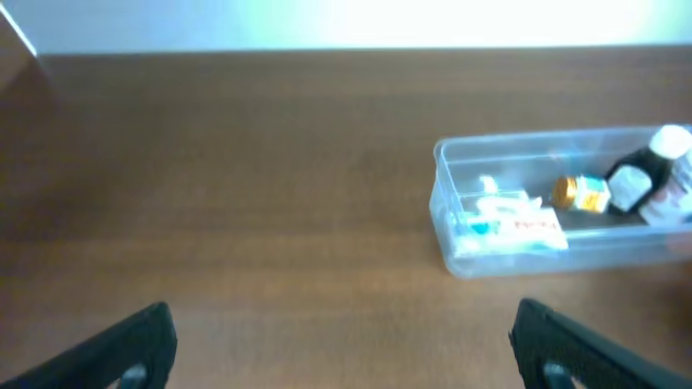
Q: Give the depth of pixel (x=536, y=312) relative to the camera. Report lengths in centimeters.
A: 8.4
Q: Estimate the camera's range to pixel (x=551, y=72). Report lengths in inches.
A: 25.4
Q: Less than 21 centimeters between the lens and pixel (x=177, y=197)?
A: no
